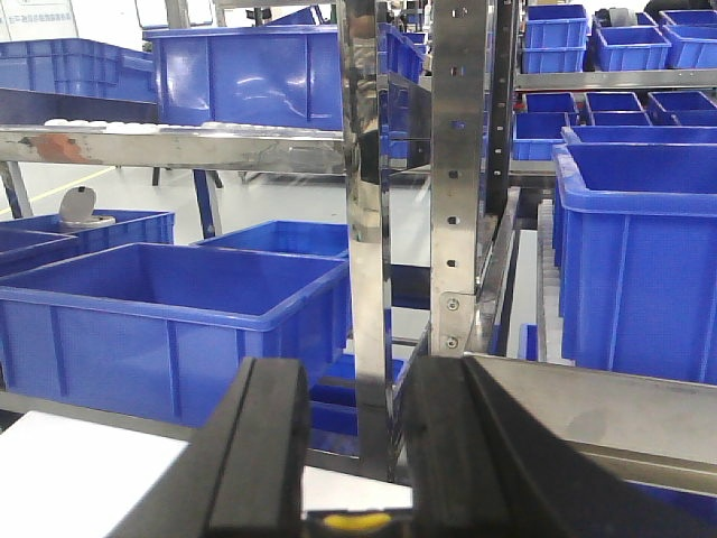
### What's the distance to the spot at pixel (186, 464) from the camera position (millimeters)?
88

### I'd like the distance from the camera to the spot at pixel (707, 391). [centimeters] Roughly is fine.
44

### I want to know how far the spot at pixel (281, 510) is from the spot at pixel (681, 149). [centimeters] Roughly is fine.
87

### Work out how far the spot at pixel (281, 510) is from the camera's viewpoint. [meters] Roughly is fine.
0.08

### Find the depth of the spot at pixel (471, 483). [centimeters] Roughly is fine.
9

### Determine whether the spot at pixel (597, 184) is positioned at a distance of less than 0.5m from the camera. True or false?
false

